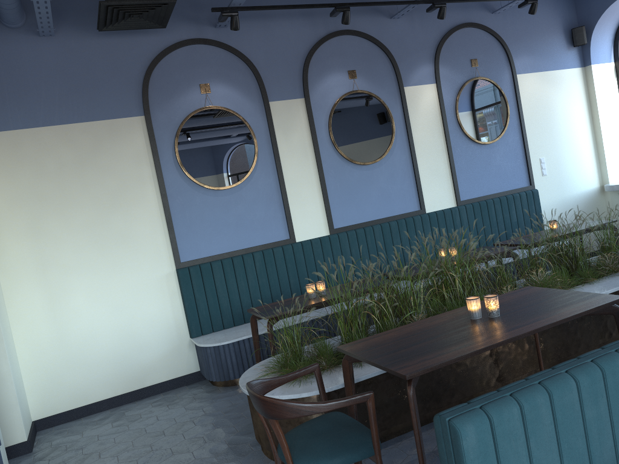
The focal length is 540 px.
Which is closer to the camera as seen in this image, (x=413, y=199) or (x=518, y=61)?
(x=413, y=199)

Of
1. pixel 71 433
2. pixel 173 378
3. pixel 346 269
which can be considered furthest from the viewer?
pixel 346 269

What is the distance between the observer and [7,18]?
4578mm

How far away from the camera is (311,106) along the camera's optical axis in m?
5.91

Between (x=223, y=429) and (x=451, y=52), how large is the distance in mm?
5148

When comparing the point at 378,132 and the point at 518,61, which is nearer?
the point at 378,132

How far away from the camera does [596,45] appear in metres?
7.47

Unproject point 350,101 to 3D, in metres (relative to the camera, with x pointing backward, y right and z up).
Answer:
(-6.08, 0.46, 1.48)

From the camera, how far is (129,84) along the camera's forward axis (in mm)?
5160

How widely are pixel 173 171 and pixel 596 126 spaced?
19.5 ft

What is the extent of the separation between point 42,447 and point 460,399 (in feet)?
11.0

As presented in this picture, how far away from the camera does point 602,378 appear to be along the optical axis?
5.29ft

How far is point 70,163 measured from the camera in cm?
495

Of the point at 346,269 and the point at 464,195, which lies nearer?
the point at 346,269

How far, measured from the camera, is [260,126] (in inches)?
223

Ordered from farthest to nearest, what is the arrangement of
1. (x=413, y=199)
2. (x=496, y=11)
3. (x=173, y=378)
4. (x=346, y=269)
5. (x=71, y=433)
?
(x=496, y=11) → (x=413, y=199) → (x=346, y=269) → (x=173, y=378) → (x=71, y=433)

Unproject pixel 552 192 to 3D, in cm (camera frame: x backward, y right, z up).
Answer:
(-730, 331, 54)

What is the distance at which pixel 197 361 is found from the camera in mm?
5378

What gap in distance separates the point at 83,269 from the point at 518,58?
19.5 ft

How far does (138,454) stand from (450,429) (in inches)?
124

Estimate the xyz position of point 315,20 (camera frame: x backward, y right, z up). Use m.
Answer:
(-5.94, 0.07, 2.35)

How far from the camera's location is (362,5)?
5.59 m

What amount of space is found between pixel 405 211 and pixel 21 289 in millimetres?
4110
